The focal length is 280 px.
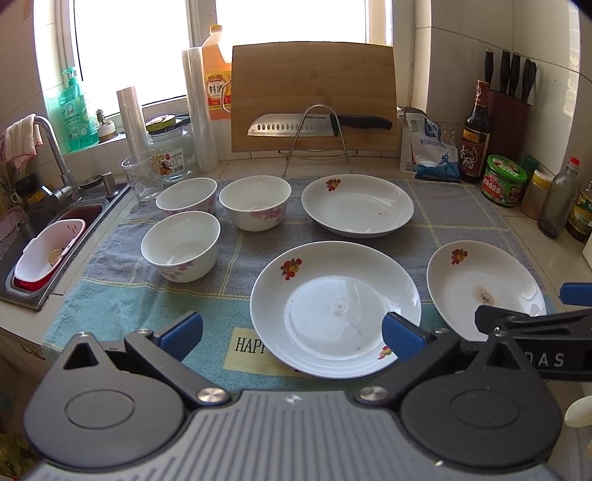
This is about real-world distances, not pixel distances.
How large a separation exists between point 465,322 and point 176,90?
90.8 centimetres

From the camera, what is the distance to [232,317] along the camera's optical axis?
31.1cm

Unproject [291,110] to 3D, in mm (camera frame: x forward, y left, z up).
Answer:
(533, 4, 292)

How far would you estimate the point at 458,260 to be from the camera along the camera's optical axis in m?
0.343

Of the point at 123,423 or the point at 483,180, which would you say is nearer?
the point at 123,423

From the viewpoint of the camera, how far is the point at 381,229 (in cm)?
41.3

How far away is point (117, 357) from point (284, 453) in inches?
2.79

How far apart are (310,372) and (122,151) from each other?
776mm

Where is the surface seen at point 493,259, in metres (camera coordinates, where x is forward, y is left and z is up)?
(0.328, -0.295, -0.016)

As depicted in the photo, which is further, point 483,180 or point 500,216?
point 483,180

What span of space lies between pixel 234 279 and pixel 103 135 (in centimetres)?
70.3

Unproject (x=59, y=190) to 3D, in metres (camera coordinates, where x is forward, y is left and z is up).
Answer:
(0.546, 0.650, 0.161)

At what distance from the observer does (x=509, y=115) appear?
1.434ft

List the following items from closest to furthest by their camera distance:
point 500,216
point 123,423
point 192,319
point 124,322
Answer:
point 123,423 < point 192,319 < point 124,322 < point 500,216

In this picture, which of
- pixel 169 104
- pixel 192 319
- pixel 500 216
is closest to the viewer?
pixel 192 319

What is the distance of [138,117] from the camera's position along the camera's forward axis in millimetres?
540

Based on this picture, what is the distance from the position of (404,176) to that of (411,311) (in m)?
0.396

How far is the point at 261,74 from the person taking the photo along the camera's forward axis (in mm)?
509

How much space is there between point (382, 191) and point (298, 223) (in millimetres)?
170

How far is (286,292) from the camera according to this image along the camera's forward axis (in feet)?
1.074

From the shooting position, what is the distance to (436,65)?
48.8 cm

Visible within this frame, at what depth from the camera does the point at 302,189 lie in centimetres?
53.0

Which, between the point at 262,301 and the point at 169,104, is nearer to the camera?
the point at 262,301
